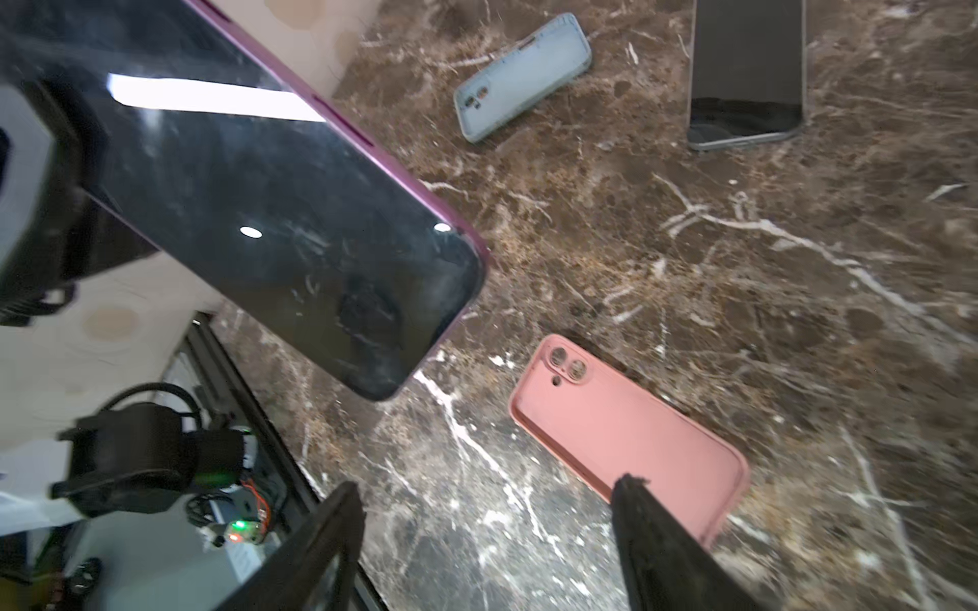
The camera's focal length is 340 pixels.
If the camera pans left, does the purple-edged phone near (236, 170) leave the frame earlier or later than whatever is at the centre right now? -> later
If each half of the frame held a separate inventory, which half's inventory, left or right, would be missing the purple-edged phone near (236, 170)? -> right
